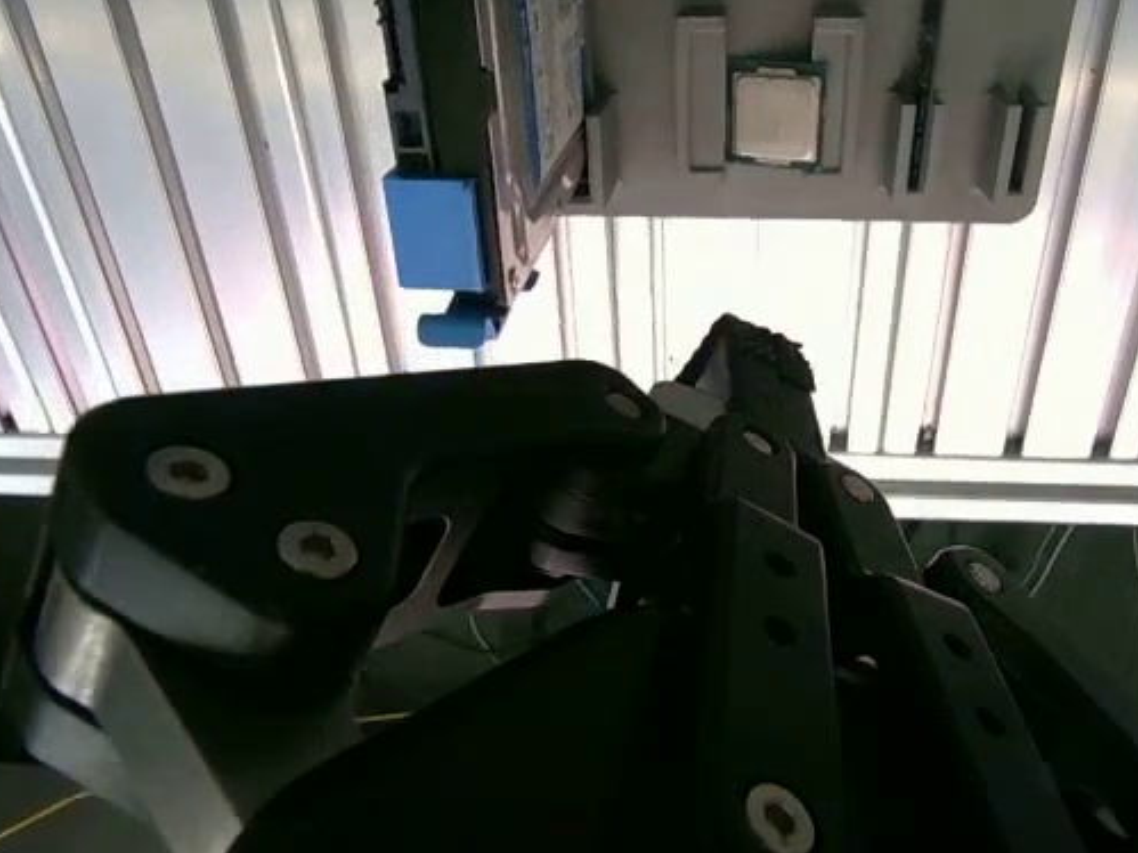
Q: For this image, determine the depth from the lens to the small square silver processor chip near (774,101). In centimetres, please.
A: Its depth is about 32 cm.
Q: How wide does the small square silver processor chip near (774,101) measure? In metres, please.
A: Approximately 0.03 m.
